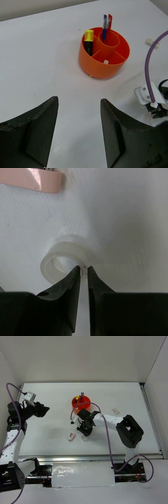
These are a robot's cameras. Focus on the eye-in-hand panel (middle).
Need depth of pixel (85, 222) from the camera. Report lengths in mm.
In camera coordinates, pixel (85, 222) has a depth of 134 mm.
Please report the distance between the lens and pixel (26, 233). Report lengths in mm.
Pixel (26, 233) is at a depth of 150 mm.
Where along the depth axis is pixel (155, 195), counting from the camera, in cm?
The depth of pixel (155, 195) is 11.2 cm.
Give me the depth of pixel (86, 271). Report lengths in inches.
Pixel (86, 271) appears at a camera distance of 6.1 in.
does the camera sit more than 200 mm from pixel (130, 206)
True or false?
False.
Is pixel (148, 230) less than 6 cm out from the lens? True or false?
False.
